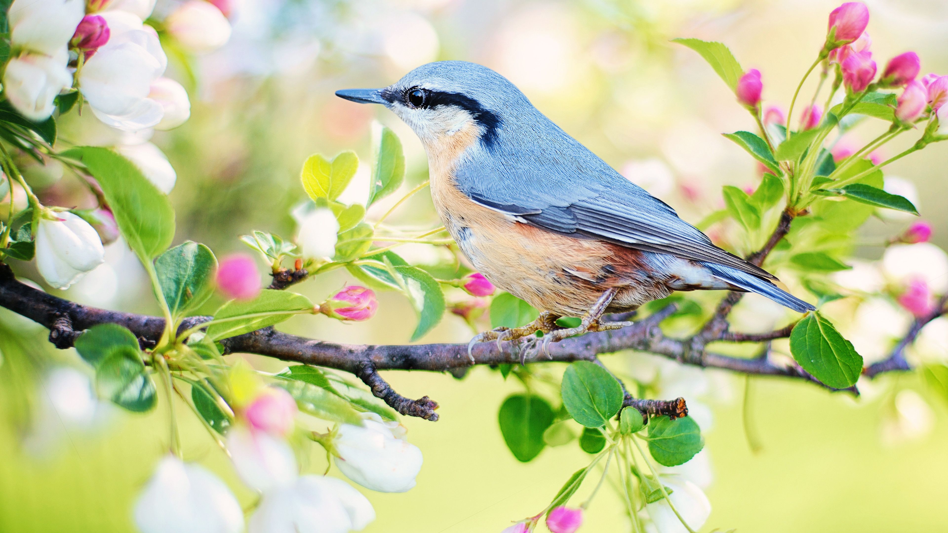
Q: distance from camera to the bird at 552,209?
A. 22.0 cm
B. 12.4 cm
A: A
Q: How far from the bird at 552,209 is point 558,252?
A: 1.7 cm
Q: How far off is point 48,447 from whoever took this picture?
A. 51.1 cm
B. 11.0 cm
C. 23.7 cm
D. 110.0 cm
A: C
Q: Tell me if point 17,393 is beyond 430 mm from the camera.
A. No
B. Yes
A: A
